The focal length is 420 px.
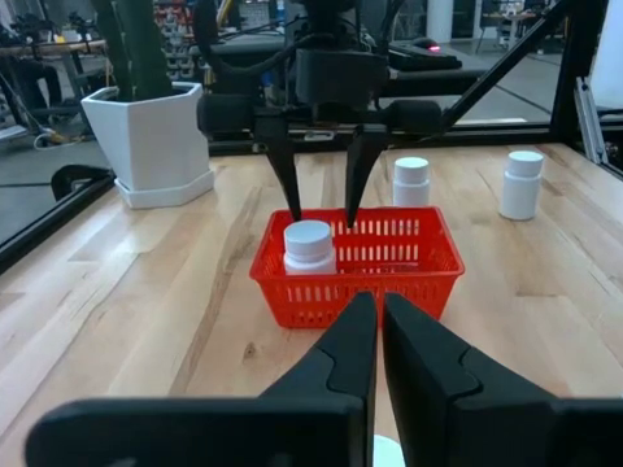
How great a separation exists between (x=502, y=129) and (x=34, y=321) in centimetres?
75.3

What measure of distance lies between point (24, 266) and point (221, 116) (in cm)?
30.6

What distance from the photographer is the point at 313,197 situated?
57.4 cm

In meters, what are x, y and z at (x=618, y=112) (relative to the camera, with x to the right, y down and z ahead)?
(0.624, -0.247, 0.808)

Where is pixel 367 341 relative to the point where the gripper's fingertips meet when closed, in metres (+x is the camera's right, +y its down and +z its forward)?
(-0.008, -0.001, -0.033)

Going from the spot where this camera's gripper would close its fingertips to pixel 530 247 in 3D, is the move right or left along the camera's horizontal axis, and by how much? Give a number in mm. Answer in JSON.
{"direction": "right", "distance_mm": 211}

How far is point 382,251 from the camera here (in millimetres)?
396

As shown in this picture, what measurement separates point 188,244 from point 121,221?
0.123 meters

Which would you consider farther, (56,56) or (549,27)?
(56,56)

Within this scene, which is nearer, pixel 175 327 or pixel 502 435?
pixel 502 435

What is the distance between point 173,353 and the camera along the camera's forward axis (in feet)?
1.082

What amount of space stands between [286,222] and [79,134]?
3.857 meters

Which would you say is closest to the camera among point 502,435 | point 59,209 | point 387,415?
point 502,435

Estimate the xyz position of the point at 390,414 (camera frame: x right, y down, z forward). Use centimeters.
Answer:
(4.8, 11.0, 25.1)

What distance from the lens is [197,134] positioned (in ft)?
1.863

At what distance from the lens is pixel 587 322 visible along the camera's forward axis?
0.320 meters

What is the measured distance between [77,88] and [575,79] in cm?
378.4

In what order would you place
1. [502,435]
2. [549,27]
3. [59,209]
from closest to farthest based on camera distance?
[502,435] → [59,209] → [549,27]

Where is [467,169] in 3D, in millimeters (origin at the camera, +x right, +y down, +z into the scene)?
(239, -98, 627)

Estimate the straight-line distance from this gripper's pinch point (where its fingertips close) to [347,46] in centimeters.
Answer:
21.7

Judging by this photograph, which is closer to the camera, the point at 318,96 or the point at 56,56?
the point at 318,96

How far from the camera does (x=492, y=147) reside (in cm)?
71.2

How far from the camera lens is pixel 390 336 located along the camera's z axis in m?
0.088

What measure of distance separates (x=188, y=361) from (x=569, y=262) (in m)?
0.359

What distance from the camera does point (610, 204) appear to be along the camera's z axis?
49.5cm

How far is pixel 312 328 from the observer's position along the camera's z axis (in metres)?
0.337

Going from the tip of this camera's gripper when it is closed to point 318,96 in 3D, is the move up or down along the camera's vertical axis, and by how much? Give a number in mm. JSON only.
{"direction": "up", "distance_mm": 103}
